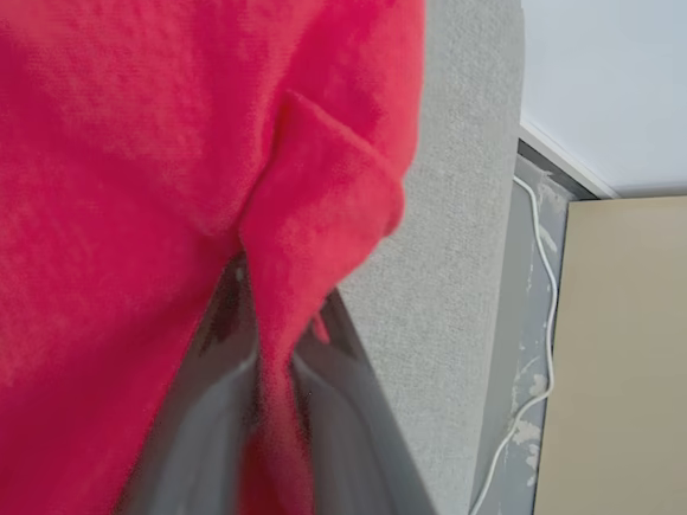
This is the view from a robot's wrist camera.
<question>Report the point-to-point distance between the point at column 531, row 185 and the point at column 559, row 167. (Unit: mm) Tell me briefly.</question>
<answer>I get 55 mm.</answer>
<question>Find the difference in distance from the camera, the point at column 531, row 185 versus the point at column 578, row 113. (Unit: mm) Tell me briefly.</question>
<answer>About 219 mm.</answer>
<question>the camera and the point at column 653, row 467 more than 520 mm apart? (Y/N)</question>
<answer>Y.</answer>
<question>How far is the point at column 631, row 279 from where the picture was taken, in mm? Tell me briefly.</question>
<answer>942 mm, roughly.</answer>
